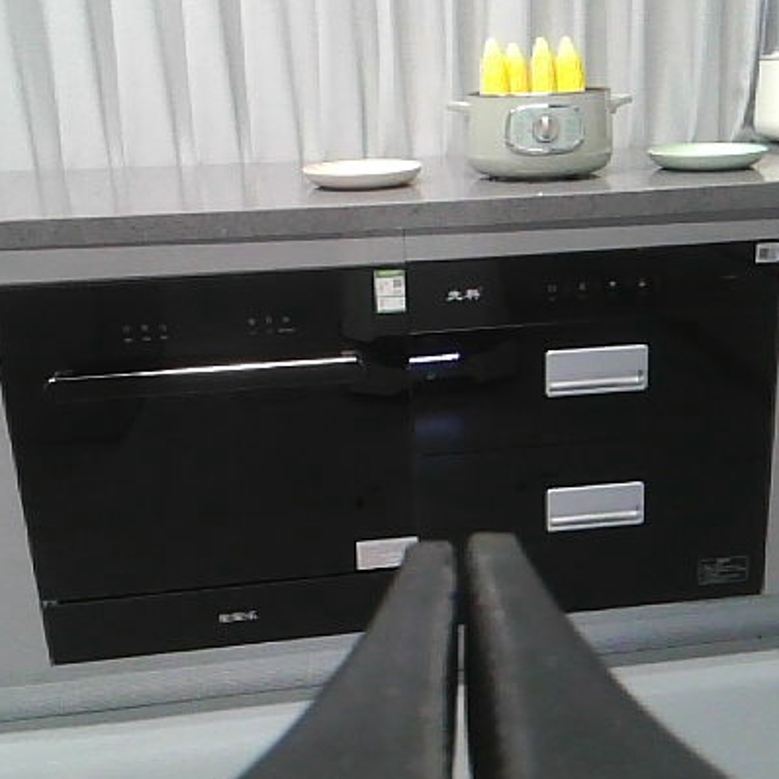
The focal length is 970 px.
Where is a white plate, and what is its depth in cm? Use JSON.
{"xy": [365, 175], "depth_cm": 149.8}
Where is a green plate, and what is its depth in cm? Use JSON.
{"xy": [709, 155], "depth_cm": 157.5}
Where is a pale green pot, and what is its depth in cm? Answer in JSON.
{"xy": [533, 137], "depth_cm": 149.7}
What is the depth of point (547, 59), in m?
1.658
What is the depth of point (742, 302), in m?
1.519
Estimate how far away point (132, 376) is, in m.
1.402
